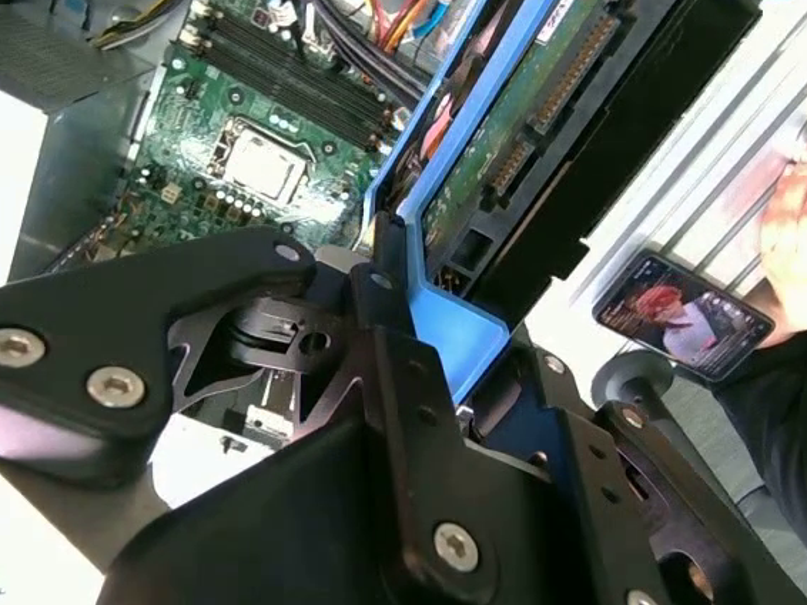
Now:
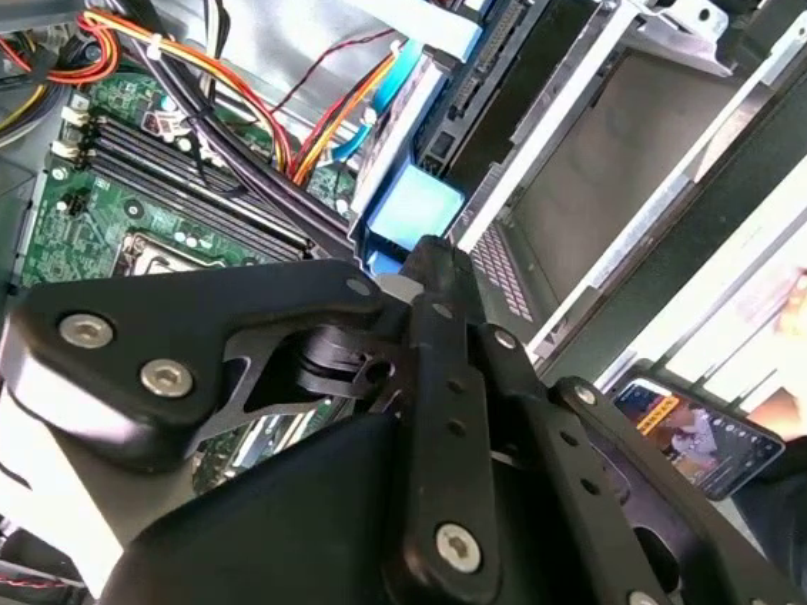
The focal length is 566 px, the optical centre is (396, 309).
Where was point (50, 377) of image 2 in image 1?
moved
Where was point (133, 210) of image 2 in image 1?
[235, 97]
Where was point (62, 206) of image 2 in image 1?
[180, 90]
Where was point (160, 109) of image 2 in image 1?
[266, 6]
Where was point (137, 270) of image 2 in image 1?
[235, 151]
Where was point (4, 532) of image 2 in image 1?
hidden
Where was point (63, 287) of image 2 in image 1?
on the gripper
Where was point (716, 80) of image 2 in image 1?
out of view
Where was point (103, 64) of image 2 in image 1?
out of view
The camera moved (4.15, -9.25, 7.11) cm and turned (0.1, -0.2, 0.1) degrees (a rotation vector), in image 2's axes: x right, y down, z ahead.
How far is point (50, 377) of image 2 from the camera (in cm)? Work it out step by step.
Match in image 1: it moved, so can't triangulate
Depth ~ 6.7 cm
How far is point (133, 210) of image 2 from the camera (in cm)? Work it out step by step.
Match in image 1: (235, 97)
Lens distortion: small
Without the rotation = (235, 97) rotated by (-0.1, 0.2, -0.1) degrees = (237, 99)
Shift in y = 99 - 210 = -111 px
Pixels from centre = 99 - 309 = -210 px
Depth = (focal length * move down - pixels from centre * move ahead) / shift = (566 * (-9.25) - (-210) * 7.11) / (-111) = (-5235.5 - (-1493.1)) / (-111) = -3742.4 / (-111) = 33.7 cm
